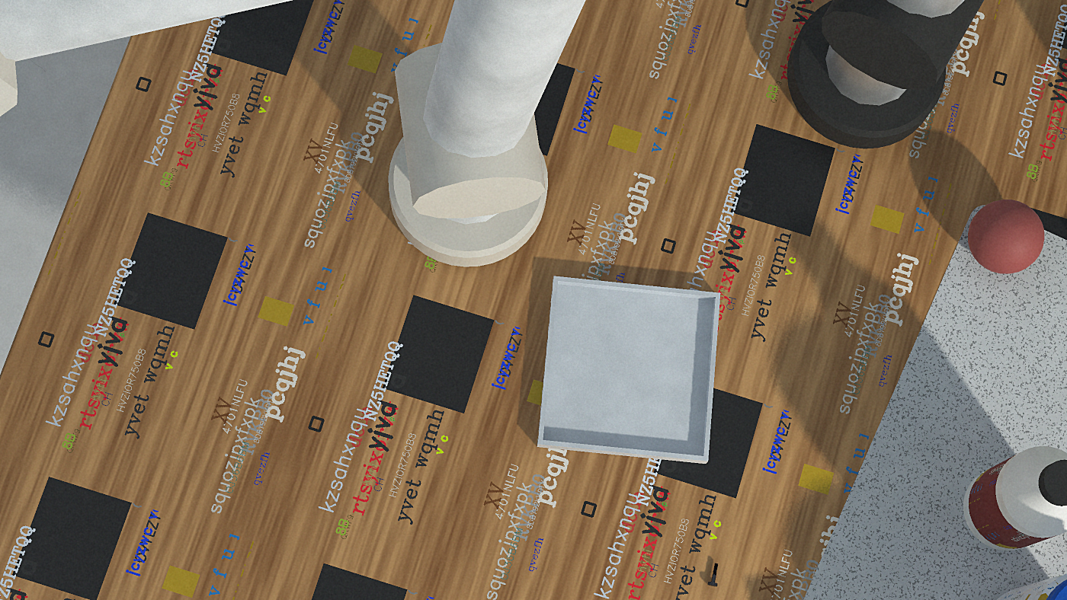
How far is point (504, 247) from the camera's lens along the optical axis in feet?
4.654

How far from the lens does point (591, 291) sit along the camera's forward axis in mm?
1443

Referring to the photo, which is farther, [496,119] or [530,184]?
[530,184]

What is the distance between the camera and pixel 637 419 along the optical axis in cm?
142.2

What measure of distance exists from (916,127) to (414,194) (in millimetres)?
422

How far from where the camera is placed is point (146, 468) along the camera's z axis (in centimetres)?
140.1

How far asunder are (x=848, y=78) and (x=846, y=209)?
0.352ft

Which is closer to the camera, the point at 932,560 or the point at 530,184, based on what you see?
the point at 530,184

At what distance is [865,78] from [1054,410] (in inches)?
11.49

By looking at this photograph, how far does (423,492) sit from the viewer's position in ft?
4.610

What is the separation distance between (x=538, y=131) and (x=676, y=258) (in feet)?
0.481

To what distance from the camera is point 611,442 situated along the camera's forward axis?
4.648 feet

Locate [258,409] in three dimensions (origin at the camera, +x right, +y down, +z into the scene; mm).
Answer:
(-205, 82, 1414)

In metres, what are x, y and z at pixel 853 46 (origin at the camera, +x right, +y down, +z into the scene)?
(0.226, -0.179, 1.336)

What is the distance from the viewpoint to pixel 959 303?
4.777 feet

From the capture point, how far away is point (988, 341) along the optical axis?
145.0 centimetres

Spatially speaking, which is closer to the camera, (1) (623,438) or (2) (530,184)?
(2) (530,184)

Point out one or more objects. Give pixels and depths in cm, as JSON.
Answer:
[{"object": "bottle", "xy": [1019, 499], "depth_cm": 130.7}]
